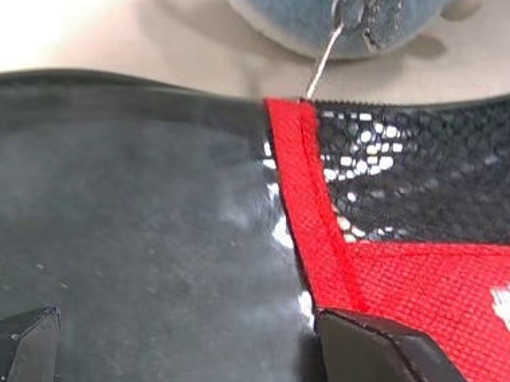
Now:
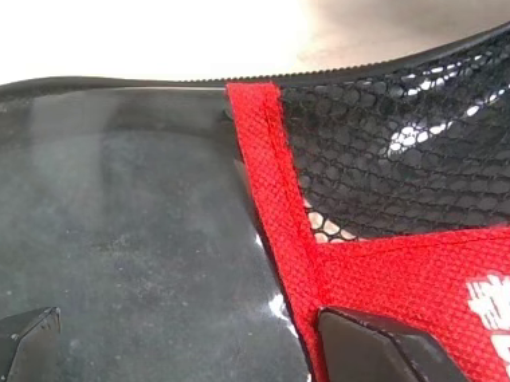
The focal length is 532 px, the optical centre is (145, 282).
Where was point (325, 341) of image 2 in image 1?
on the gripper
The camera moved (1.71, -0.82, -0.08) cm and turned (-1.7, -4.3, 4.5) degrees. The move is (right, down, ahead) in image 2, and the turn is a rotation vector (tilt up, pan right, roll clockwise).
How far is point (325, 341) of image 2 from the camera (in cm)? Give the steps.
Match in image 1: it moves with the camera, so can't triangulate
Depth by eye ≈ 10.1 cm
